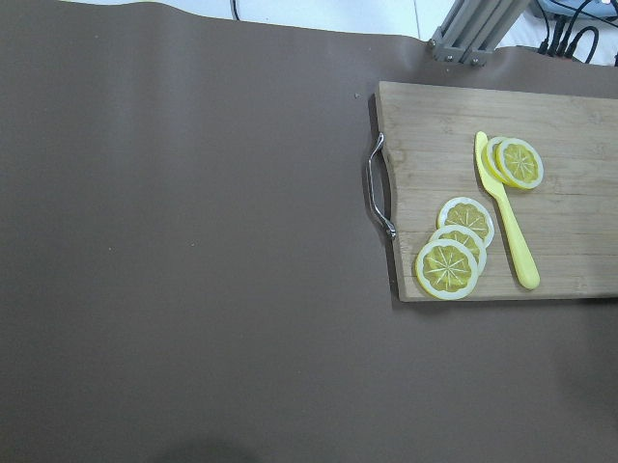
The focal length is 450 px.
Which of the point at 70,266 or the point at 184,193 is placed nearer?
the point at 70,266

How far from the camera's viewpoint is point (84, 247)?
38.7 cm

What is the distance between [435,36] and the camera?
0.522m

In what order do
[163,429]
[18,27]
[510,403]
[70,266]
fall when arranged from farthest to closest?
[18,27] → [510,403] → [70,266] → [163,429]

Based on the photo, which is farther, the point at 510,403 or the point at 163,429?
the point at 510,403

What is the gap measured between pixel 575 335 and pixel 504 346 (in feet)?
0.261

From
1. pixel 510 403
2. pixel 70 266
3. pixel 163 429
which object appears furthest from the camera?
pixel 510 403

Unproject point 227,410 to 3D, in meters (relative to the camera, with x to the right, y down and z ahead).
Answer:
(-0.066, 0.143, 0.364)

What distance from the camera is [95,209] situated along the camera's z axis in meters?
0.400

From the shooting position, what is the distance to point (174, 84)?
45.7 cm

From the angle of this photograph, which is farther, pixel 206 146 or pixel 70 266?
pixel 206 146

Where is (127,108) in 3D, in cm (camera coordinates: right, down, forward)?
(-17.7, -12.3, 43.9)

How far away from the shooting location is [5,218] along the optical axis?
1.259 feet

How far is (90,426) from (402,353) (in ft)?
0.861

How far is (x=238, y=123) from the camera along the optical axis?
0.455 meters

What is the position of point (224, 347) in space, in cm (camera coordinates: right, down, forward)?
(-7.2, 9.6, 38.0)

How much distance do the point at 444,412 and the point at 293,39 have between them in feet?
1.359

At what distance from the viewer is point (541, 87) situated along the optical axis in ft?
1.782

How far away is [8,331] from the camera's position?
355mm

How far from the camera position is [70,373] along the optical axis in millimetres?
353

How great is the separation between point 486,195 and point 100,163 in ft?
1.236

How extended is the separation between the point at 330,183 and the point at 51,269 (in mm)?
262
